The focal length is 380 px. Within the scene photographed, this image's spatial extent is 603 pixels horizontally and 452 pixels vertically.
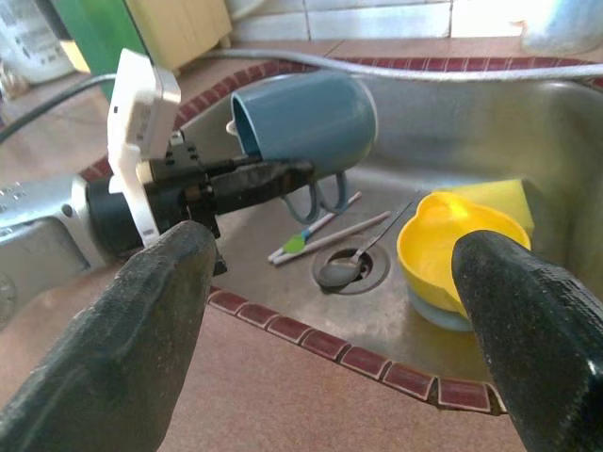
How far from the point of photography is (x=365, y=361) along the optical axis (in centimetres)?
16.4

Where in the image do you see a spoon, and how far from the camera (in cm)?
[343,269], 42.0 cm

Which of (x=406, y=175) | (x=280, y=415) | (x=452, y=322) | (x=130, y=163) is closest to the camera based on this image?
(x=280, y=415)

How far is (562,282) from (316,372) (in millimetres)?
117

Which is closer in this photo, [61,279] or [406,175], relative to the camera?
[61,279]

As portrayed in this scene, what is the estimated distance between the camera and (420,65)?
0.398 meters

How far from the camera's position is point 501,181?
41.6 centimetres

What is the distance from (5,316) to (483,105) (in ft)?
1.361

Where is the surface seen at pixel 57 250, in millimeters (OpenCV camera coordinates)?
(-132, 17, 203)

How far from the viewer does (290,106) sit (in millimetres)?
259

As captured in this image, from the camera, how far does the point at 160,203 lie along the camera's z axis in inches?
8.35

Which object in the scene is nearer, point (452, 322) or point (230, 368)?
point (230, 368)

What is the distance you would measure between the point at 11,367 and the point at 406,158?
1.371 feet

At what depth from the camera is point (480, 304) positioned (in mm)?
88

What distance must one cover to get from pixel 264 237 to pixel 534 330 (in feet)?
1.368

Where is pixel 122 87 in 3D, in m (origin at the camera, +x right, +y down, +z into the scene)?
(-0.086, -0.063, 0.179)

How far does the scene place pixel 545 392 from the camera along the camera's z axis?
67mm

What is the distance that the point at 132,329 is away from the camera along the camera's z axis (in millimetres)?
60
